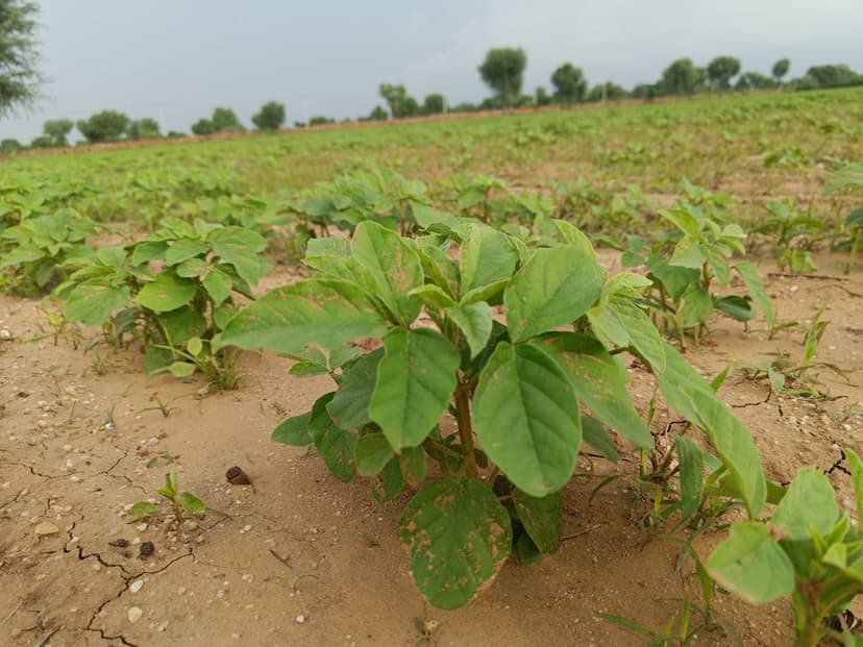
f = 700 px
The estimated distance from the green leaf at 715,427 to the plant stem at 466,428 is 14.6 cm.
distance from point 276,537 to point 583,363 is roughly 26.2 cm
In camera coordinates, the green leaf at 715,427 has a depth of 35.4 cm.
Along the camera's viewing axis, point 276,537 is 49.4 cm out.
Measured point to point, point 567,421 and point 509,359 are 4.6 cm apart.
